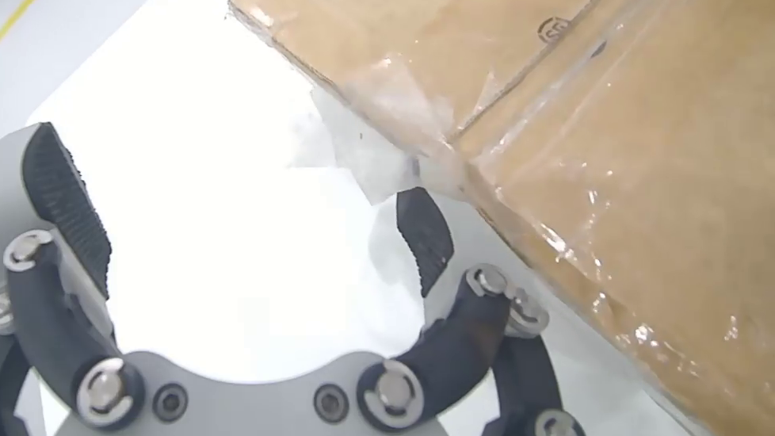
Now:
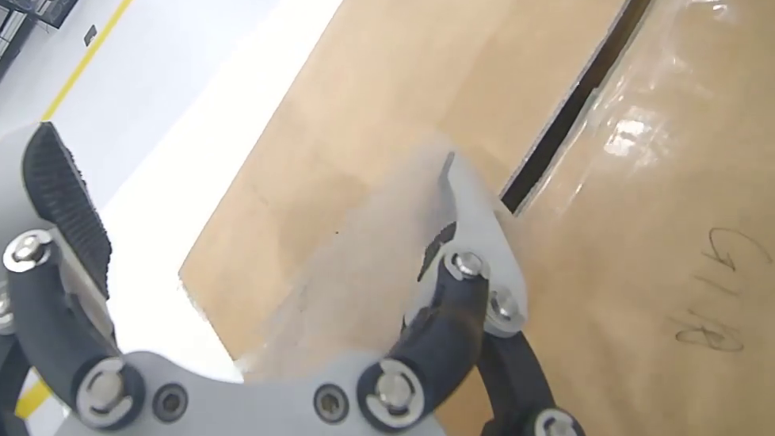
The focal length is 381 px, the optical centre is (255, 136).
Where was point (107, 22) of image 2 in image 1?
out of view
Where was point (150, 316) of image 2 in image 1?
[136, 160]
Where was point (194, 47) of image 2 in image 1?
out of view
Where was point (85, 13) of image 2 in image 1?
out of view
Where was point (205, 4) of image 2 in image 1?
out of view
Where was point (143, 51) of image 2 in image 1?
out of view
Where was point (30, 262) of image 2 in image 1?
on the gripper
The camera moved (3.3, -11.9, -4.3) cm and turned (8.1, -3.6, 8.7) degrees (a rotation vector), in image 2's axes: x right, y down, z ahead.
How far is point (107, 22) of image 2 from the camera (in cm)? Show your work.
Same point in image 1: out of view, so can't triangulate
Estimated depth ≈ 219.6 cm
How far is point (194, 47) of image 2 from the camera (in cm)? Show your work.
Same point in image 1: out of view, so can't triangulate
Estimated depth ≈ 163.3 cm
